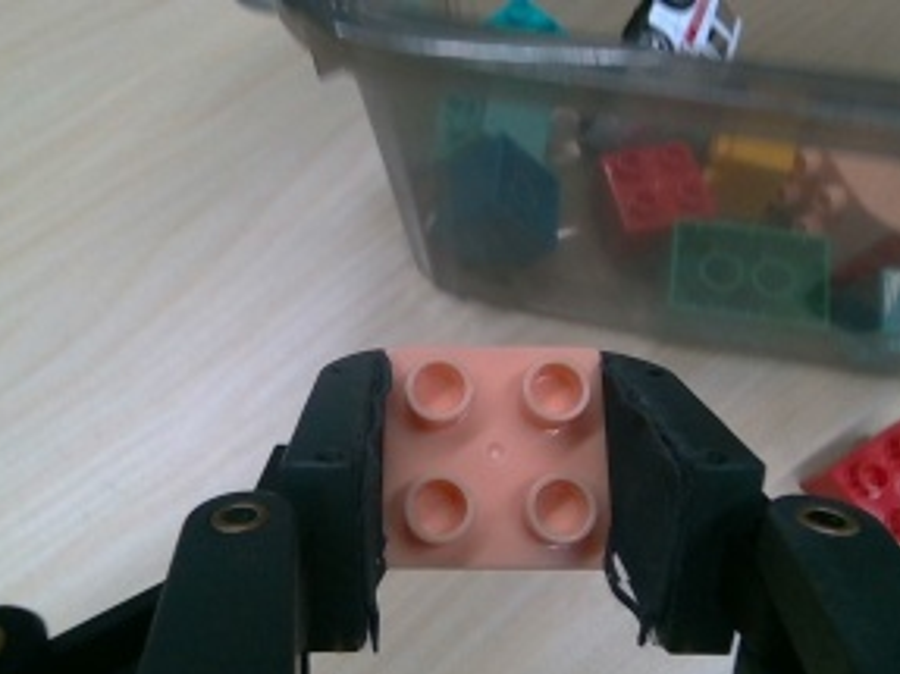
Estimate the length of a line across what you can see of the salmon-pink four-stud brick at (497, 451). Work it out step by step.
Real size: about 3.3 cm
Edge pixels: (497, 349), (497, 568)
Size in pixels = 568 - 349 = 219 px
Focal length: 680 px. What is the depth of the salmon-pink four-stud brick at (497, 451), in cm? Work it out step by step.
Distance = focal length * real size / size in pixels = 680 * 3.3 / 219 = 10.2 cm
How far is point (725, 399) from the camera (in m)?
0.225
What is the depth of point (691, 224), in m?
0.159
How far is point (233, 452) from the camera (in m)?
0.226
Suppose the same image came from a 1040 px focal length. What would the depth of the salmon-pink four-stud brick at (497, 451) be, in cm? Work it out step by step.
Distance = focal length * real size / size in pixels = 1040 * 3.3 / 219 = 15.7 cm
